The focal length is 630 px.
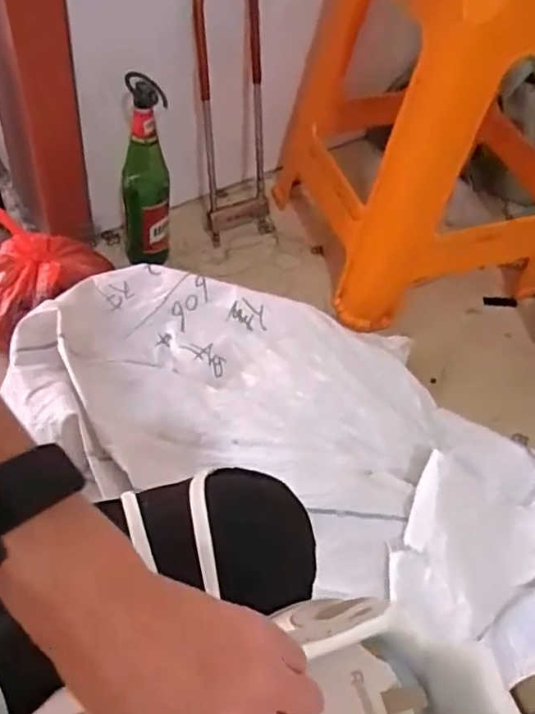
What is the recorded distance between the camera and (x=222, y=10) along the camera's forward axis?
3.088ft

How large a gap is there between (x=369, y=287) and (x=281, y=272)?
15.2 centimetres

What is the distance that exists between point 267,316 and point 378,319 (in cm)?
25.3

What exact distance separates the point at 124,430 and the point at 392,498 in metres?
0.332

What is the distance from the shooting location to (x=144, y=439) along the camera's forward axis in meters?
0.701

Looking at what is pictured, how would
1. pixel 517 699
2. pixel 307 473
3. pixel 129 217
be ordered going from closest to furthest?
pixel 517 699, pixel 307 473, pixel 129 217

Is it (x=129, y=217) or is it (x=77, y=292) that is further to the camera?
(x=129, y=217)

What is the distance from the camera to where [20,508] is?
215 mm

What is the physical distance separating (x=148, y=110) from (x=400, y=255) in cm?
38.7

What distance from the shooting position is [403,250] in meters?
0.909

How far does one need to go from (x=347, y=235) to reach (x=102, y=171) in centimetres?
48.2

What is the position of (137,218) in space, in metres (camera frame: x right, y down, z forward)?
(-0.206, -0.209, 0.994)

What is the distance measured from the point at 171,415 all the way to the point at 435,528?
34.6 cm

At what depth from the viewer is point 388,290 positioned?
38.03 inches

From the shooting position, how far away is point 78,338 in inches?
29.82

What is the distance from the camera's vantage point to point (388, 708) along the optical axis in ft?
1.027

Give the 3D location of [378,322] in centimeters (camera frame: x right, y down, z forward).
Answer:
(16.9, -4.7, 102.0)

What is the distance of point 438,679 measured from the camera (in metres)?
0.335

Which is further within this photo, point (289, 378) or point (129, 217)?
point (129, 217)

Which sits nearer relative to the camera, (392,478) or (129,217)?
(392,478)

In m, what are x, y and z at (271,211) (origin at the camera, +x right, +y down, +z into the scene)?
(0.001, -0.243, 1.131)

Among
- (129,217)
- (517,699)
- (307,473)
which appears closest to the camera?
(517,699)

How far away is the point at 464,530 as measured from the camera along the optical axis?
2.528ft
